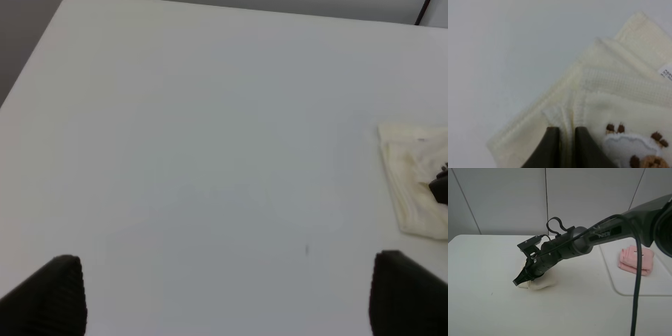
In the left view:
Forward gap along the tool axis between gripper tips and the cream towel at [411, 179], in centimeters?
29.5 cm forward.
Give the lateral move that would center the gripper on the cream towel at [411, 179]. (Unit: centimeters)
From here, 18.9 cm right.
